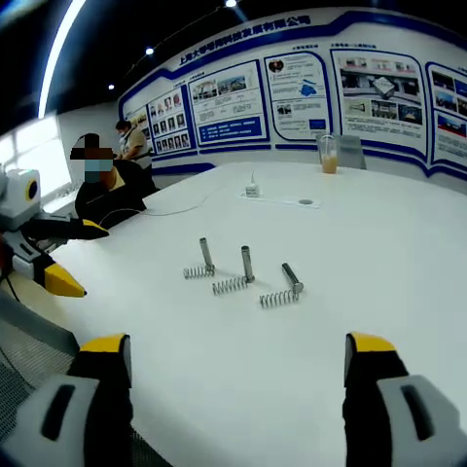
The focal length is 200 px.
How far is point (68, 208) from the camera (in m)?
1.50
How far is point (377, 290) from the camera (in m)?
0.24
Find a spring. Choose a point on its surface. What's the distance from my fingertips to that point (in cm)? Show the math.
Where the fingertips would meet: at (245, 334), depth ≈ 12.5 cm
Spring: at (233, 284), depth ≈ 30.3 cm
Forward = object depth - fingertip depth = 30.3 - 12.5 = 17.8 cm
Right of the fingertips ≈ -1.2 cm
Down from the fingertips ≈ 0.4 cm
Straight-line distance = sqrt(forward^2 + right^2 + down^2) = sqrt(17.8^2 + (-1.2)^2 + 0.4^2) = 17.8 cm
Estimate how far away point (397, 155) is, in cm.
146.7
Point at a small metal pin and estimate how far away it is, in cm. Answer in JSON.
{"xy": [297, 286], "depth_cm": 26.4}
